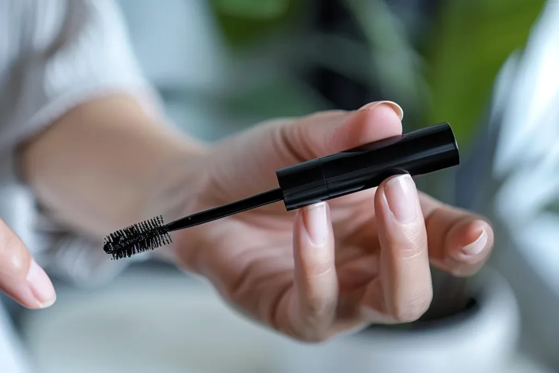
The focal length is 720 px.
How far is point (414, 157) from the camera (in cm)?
23.6
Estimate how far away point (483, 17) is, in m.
0.319
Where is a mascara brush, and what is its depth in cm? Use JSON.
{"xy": [313, 183], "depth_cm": 24.1}
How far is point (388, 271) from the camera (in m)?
0.256
